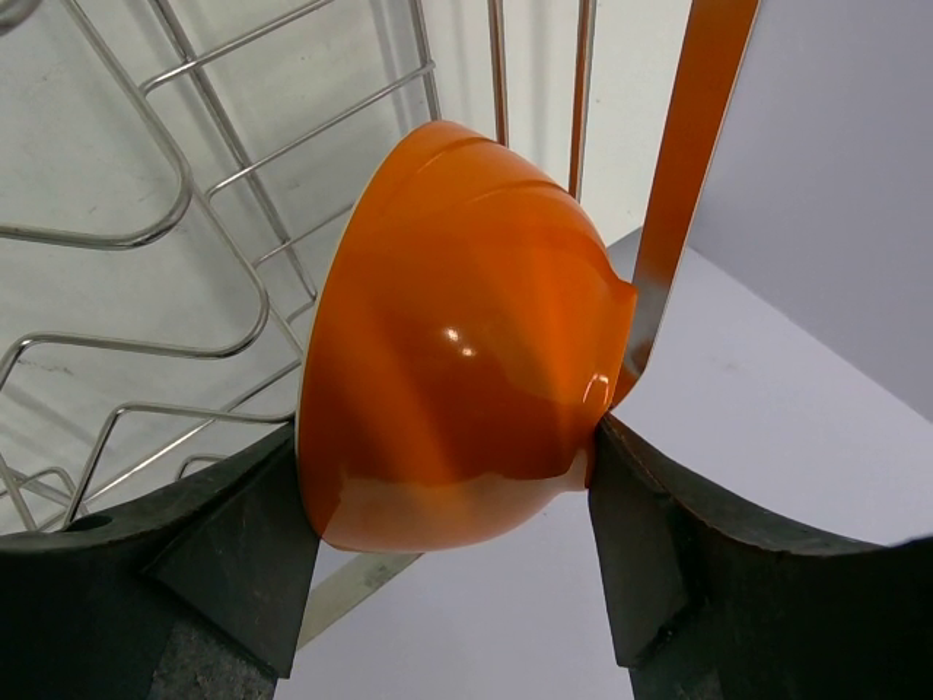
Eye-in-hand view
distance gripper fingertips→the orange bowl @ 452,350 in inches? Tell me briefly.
1.9 inches, roughly.
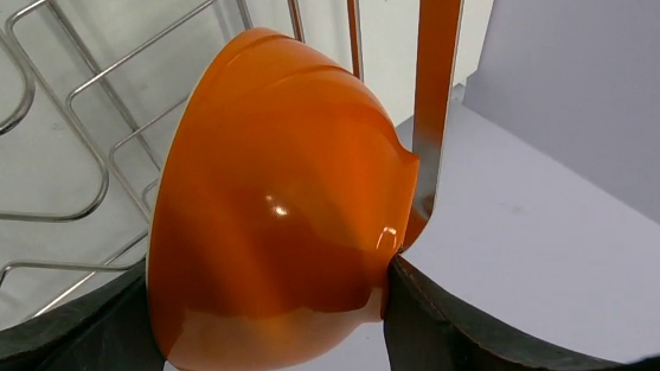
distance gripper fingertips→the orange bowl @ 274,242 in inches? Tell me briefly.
1.5 inches, roughly.
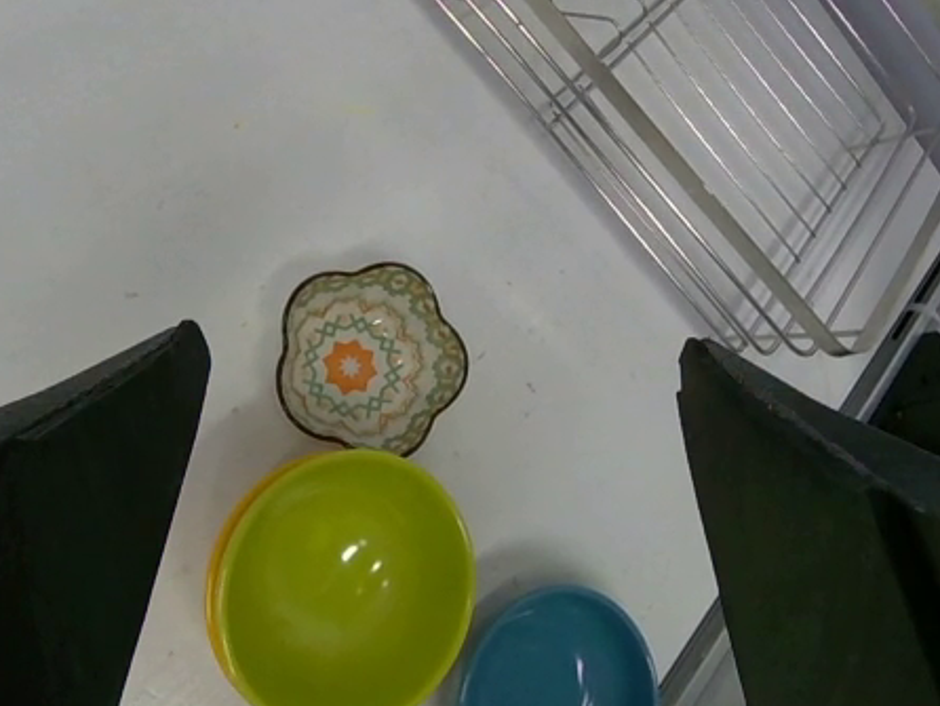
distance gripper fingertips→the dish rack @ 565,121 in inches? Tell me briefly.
16.4 inches, roughly.
